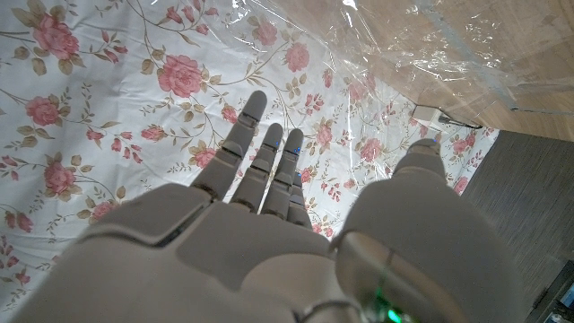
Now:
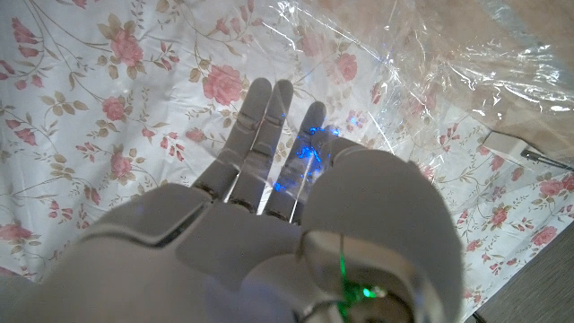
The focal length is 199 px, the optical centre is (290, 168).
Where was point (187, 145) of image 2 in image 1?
[145, 145]
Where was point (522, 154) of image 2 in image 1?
[439, 120]
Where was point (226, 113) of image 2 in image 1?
[186, 106]
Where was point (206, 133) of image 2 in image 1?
[166, 129]
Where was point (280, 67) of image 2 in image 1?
[238, 56]
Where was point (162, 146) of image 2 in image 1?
[114, 149]
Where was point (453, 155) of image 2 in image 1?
[392, 128]
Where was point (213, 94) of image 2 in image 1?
[171, 86]
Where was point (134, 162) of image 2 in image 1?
[78, 172]
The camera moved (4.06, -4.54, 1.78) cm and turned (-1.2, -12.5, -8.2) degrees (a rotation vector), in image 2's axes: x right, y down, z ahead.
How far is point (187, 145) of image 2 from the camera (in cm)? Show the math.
Match in image 1: (145, 145)
Lens distortion: small
Without the rotation = (145, 145) rotated by (1.2, 12.5, 8.2) degrees = (207, 128)
Parallax in x = 207 - 187 = 20 px
Pixels from centre = 207 - 290 = -83 px
Depth = (focal length * move right - pixels from centre * move ahead) / parallax = (199 * 4.06 - (-83) * 1.78) / 20 = (807.94 - (-147.74)) / 20 = 955.68 / 20 = 47.8 cm
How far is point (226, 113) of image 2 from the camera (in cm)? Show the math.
Match in image 1: (186, 106)
Lens distortion: small
Without the rotation = (186, 106) rotated by (1.2, 12.5, 8.2) degrees = (245, 96)
Parallax in x = 245 - 226 = 19 px
Pixels from centre = 245 - 290 = -45 px
Depth = (focal length * move right - pixels from centre * move ahead) / parallax = (199 * 4.06 - (-45) * 1.78) / 19 = (807.94 - (-80.1)) / 19 = 888.04 / 19 = 46.7 cm
